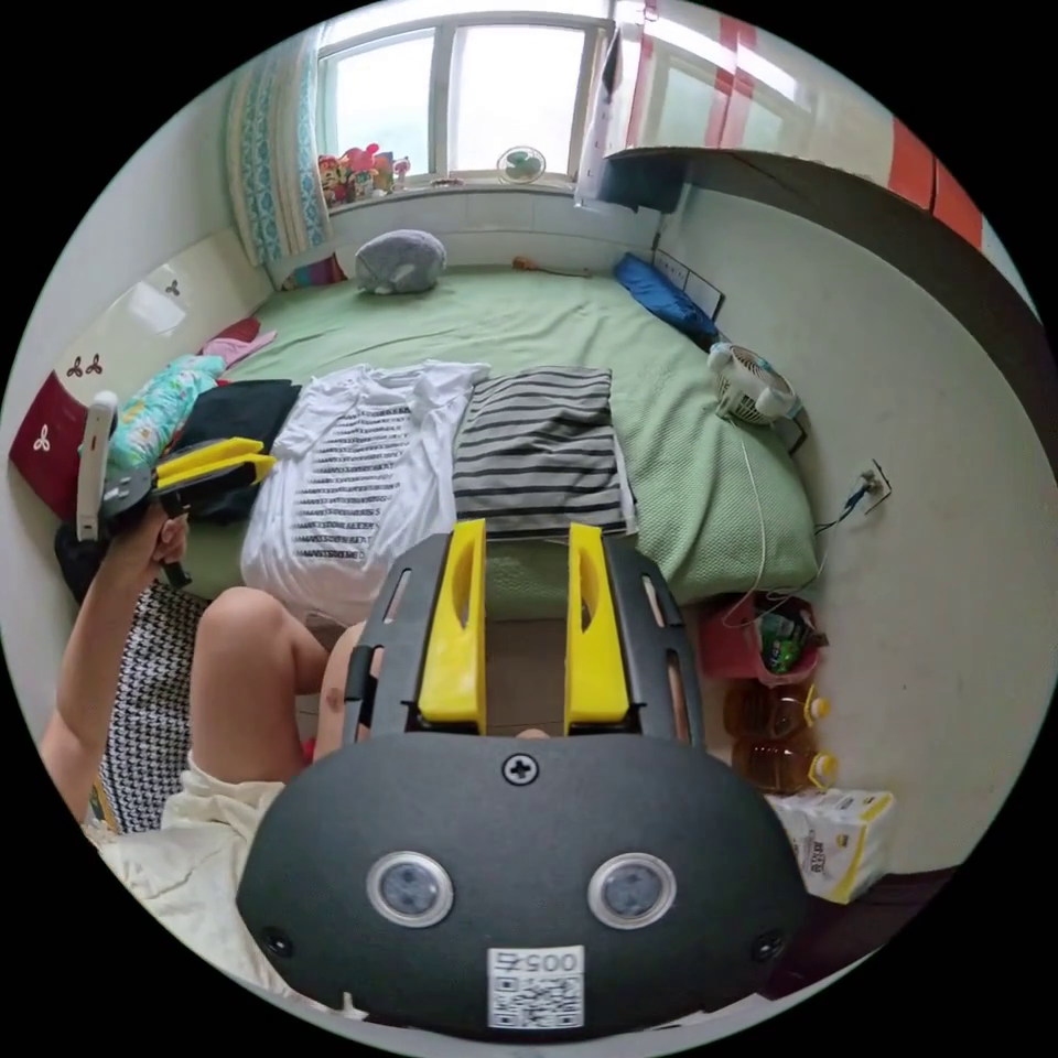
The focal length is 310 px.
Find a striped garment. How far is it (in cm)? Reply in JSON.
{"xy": [538, 453], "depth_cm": 53.7}
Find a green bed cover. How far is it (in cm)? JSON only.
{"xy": [700, 524], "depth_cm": 56.2}
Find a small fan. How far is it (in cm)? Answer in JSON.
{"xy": [747, 387], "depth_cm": 62.8}
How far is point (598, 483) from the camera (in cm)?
53.9
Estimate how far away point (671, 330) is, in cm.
99.1
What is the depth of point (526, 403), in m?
0.58
